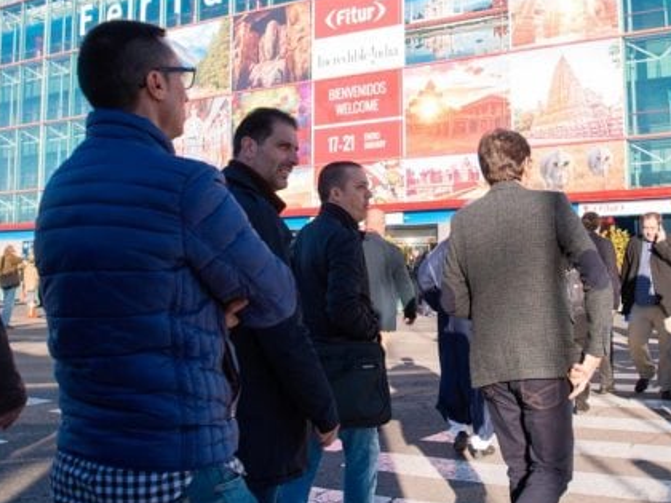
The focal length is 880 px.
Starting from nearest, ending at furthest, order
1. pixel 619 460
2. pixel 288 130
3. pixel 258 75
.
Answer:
pixel 288 130 → pixel 619 460 → pixel 258 75

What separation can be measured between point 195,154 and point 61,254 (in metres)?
48.4

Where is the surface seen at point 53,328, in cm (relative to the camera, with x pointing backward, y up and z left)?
(-202, -17, 63)

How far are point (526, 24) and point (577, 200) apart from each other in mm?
8036

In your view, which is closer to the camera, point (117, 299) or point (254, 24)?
point (117, 299)

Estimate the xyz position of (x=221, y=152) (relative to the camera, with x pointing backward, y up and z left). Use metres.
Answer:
(-47.29, 5.36, 6.13)

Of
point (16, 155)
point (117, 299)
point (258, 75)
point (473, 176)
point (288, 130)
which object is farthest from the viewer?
point (16, 155)

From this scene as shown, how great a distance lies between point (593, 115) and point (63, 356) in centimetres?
3583

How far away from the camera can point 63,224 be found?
1.99 metres

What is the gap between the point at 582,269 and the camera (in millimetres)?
3487

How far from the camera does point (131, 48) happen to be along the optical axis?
2.09 meters

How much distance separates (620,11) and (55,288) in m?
37.0

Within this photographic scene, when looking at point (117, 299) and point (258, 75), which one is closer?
point (117, 299)

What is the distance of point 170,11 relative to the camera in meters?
50.9

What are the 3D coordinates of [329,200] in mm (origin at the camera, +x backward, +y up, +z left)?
(-4164, 245, 25)

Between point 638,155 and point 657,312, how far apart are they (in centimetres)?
2839

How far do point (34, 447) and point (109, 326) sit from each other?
6195 mm

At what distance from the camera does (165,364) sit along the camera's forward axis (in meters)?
1.90

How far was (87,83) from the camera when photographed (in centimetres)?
211

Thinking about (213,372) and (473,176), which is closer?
(213,372)

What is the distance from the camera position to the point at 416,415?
334 inches

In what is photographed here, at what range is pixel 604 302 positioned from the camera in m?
3.60

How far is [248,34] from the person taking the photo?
152 ft
